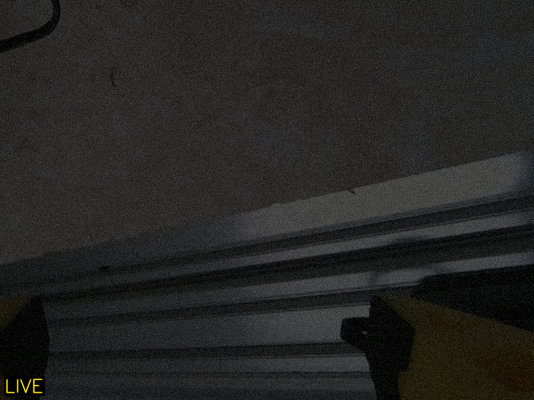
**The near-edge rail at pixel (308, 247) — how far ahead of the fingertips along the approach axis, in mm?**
Roughly 154 mm.

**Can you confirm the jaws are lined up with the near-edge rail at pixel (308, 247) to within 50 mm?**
No.

